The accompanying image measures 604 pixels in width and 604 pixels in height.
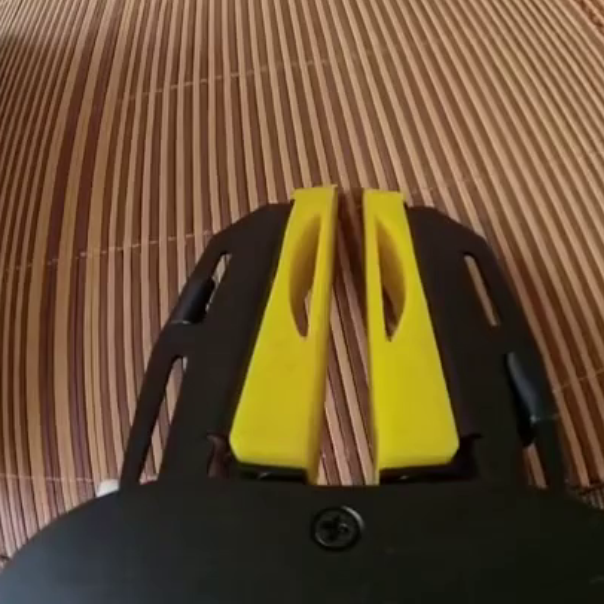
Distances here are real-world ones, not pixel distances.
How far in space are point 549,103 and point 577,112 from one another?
17 millimetres

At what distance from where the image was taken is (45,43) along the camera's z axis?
248 millimetres

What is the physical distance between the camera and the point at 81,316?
18.9cm

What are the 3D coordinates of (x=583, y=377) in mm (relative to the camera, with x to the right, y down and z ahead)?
(112, 36, 148)

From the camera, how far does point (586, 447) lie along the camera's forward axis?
0.14 meters

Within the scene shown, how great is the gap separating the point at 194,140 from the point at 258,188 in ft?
0.17

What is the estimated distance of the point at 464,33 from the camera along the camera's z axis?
195 mm

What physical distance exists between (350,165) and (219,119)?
76mm

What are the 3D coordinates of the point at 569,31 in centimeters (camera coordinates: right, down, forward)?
(16.3, -15.8, 18.5)

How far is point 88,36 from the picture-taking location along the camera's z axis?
24.1cm

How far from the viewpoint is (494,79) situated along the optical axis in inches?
7.26

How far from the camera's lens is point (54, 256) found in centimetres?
19.9

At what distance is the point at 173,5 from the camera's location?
0.23 m

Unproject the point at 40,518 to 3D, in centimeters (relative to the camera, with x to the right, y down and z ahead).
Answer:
(-12.3, 10.7, 17.0)

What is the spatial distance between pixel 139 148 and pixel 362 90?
124 millimetres

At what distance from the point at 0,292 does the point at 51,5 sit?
250 millimetres

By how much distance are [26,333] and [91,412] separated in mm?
56

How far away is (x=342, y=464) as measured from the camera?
0.15 meters
